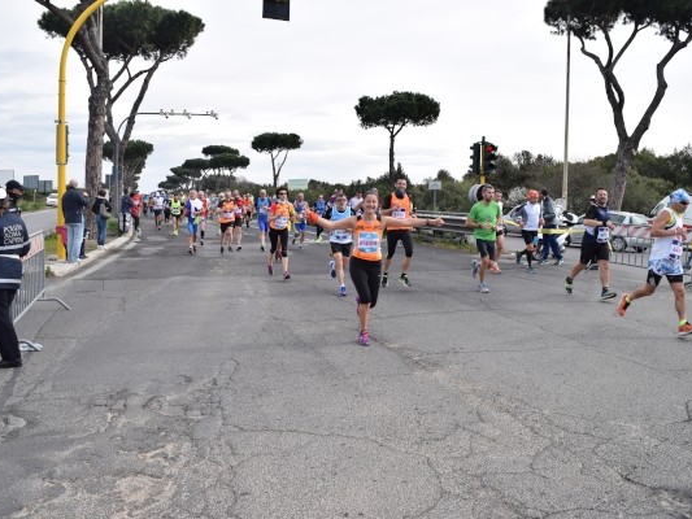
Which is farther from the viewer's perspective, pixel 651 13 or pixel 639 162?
pixel 639 162

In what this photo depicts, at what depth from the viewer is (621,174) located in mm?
32183

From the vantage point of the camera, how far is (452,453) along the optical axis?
4.68m

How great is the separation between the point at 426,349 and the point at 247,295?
4.79 metres

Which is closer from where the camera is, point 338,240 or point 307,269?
point 338,240

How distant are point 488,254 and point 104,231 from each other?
42.3 feet

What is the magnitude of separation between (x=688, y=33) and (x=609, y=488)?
101ft

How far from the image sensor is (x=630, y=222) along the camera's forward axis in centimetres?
2529

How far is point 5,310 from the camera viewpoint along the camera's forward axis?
702 centimetres

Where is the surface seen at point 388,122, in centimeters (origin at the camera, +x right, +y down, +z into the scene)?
(274, -877, 4952)

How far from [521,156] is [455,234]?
85.6 ft

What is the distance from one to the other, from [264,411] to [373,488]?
5.20 ft

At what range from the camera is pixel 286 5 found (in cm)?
1315

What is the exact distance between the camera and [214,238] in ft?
93.7

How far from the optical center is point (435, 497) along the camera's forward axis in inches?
158

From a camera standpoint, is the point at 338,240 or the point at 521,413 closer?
the point at 521,413

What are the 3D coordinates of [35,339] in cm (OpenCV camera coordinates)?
(-333, 86, 832)

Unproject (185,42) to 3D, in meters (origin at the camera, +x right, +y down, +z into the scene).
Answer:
(-8.03, -10.84, 38.64)

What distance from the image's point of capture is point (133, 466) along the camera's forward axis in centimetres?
449

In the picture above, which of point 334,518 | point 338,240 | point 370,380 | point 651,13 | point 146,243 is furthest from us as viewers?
point 651,13

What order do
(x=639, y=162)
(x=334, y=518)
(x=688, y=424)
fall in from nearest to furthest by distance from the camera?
(x=334, y=518), (x=688, y=424), (x=639, y=162)

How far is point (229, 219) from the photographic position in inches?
816

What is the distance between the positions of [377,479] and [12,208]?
19.4 feet
